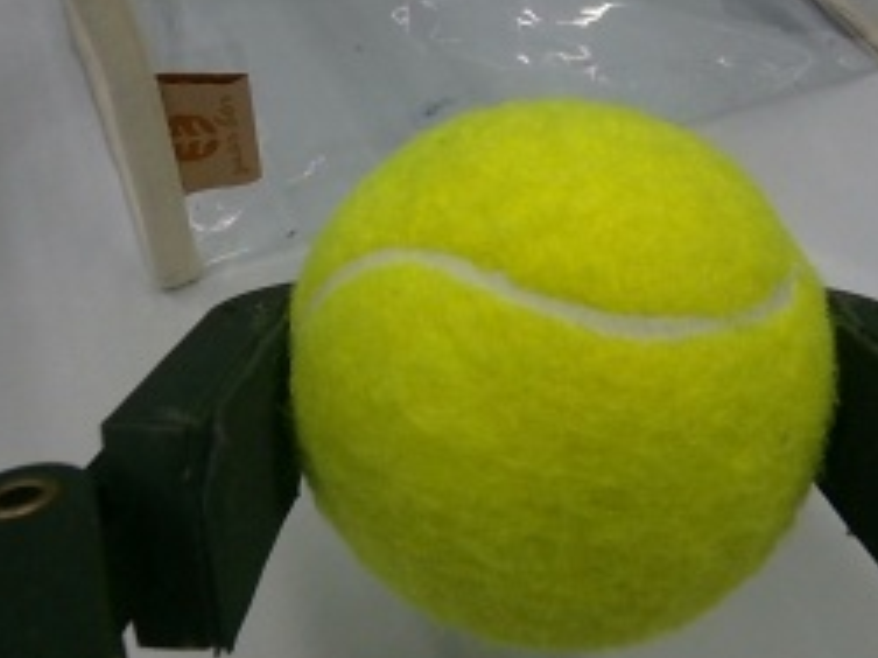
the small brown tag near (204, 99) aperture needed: 0.6 inches
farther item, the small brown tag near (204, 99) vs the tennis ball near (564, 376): the small brown tag
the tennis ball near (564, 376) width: 2.3 inches
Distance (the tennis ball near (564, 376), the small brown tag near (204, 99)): 4.5 inches
